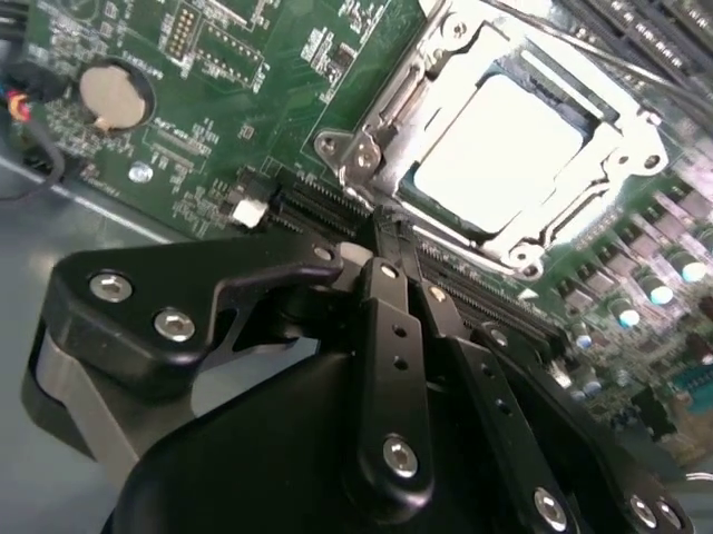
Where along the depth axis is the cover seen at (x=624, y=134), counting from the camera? Approx. 14.1 centimeters.
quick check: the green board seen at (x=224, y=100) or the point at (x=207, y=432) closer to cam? The point at (x=207, y=432).
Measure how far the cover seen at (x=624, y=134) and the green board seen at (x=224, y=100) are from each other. Approx. 13.0 centimeters.
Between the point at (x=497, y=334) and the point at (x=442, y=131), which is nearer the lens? The point at (x=497, y=334).
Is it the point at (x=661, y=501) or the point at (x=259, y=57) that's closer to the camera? The point at (x=661, y=501).
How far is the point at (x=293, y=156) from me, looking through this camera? Approx. 15.3 centimeters.
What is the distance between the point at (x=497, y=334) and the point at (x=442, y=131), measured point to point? Approx. 6.5 centimeters.
